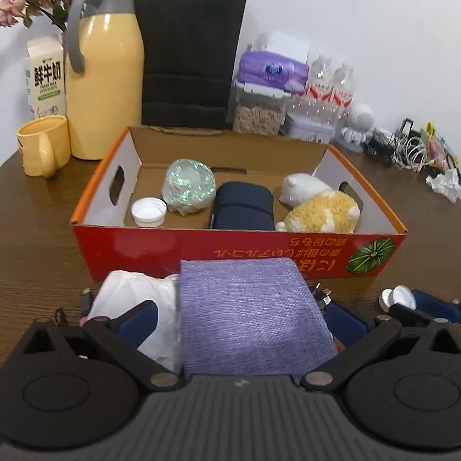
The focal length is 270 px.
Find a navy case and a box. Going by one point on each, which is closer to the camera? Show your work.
Navy case: at (242, 209), depth ≈ 29.1 cm
Box: at (209, 248), depth ≈ 21.4 cm
Comparison: 21.4 < 29.1
Answer: box
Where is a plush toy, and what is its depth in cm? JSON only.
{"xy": [318, 209], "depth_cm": 28.1}
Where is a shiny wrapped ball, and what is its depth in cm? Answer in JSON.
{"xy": [189, 184], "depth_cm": 28.4}
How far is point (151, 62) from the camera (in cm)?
41.9
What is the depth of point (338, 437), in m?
0.039
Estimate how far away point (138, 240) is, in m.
0.195
